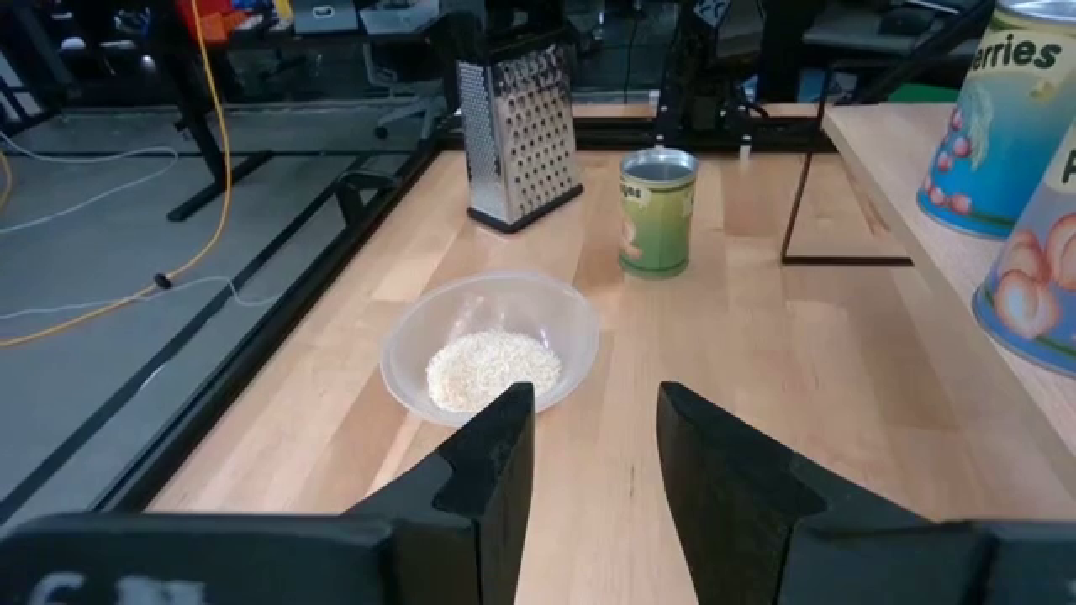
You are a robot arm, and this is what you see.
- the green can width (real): 0.059 m
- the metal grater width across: 0.123 m
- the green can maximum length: 0.117 m
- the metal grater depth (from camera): 0.524 m
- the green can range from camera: 0.481 m
